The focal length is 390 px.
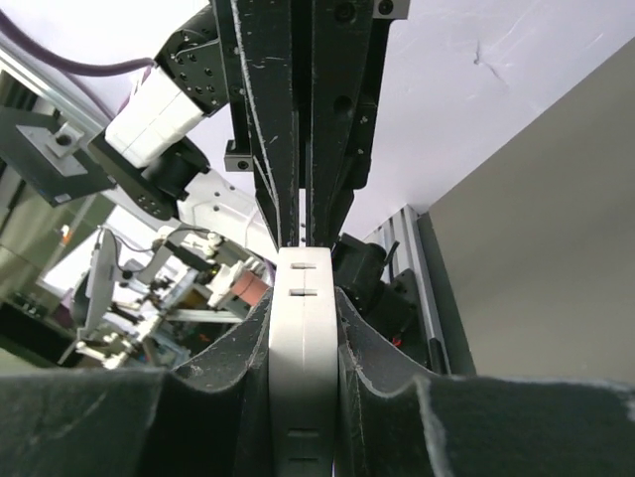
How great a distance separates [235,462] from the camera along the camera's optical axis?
2.49 inches

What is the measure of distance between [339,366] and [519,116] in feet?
2.366

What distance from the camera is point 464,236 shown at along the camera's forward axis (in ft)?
1.828

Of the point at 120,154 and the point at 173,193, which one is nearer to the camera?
the point at 120,154

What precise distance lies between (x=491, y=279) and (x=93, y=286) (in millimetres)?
615

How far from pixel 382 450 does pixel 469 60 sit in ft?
2.331

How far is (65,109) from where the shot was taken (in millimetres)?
717

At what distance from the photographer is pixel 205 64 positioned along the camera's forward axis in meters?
0.263

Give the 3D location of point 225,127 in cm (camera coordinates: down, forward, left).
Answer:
(-19.9, 67.8, 16.0)

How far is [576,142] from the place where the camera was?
1.603ft

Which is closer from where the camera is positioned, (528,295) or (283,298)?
(283,298)

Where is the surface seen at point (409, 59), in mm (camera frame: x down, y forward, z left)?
(-306, 647, -154)

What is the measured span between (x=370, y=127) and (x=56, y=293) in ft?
14.460

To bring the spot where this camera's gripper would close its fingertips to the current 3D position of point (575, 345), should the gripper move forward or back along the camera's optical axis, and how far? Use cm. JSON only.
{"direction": "forward", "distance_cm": 17.7}

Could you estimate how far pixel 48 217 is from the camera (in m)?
3.446

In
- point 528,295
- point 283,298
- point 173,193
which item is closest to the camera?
point 283,298

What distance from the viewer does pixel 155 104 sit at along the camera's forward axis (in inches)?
13.36

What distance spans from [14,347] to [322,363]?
4593mm

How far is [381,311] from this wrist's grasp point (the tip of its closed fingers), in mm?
360

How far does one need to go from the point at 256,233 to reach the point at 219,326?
3085mm

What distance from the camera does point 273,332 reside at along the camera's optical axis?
0.307 feet

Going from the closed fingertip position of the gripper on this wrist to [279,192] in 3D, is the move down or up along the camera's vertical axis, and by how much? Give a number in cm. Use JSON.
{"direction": "up", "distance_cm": 4.0}

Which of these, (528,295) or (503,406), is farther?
(528,295)

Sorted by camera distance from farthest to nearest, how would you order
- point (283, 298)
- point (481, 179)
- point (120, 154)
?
1. point (481, 179)
2. point (120, 154)
3. point (283, 298)

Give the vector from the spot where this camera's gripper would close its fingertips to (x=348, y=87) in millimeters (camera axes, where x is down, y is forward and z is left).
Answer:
(-80, 1, -16)

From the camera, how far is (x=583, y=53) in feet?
1.997

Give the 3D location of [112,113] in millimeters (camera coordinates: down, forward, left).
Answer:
(-244, 736, 391)
